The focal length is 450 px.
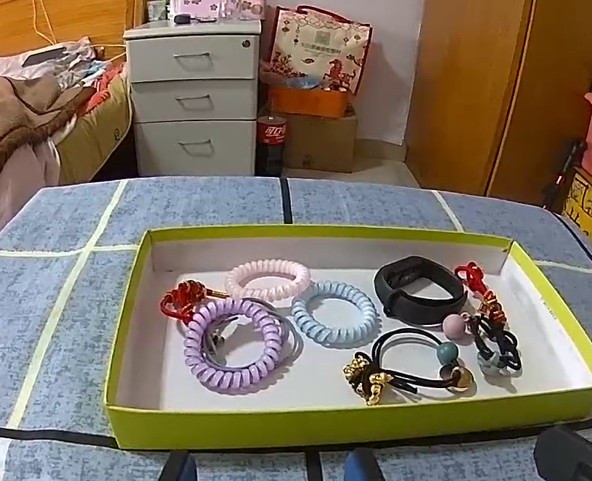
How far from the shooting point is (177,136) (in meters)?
1.366

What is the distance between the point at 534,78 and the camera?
3.095ft

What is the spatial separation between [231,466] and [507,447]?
5.82 inches

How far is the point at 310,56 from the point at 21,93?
3.183 ft

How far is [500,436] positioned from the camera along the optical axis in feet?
0.684

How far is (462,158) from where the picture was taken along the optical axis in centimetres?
126.3

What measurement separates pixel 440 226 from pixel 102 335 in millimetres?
292

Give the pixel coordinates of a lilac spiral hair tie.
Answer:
(232,343)

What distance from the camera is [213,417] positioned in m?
0.172

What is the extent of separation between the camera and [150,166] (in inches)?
55.42

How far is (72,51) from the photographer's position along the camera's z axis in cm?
132.9

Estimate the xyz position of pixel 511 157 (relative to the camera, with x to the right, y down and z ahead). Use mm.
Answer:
(556, -243, 1061)

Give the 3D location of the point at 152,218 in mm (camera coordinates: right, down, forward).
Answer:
(-120, -22, 366)

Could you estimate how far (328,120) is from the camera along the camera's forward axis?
5.294 ft

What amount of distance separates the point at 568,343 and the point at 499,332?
0.052m

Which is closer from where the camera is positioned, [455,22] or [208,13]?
[455,22]

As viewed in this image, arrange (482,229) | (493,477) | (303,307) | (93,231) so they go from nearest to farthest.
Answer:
1. (493,477)
2. (303,307)
3. (93,231)
4. (482,229)

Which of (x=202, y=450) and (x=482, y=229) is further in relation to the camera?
(x=482, y=229)
